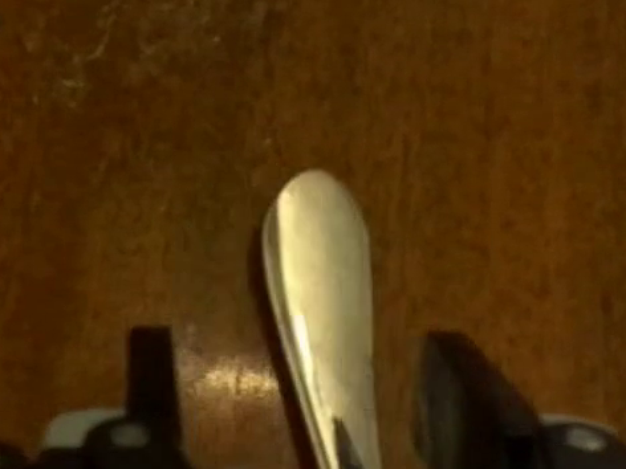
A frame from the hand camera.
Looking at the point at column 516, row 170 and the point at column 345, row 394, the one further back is the point at column 516, row 170.
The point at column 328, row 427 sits 18.5 centimeters from the camera.
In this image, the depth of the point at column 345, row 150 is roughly 22.0 centimeters.
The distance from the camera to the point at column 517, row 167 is 23.1 centimeters.
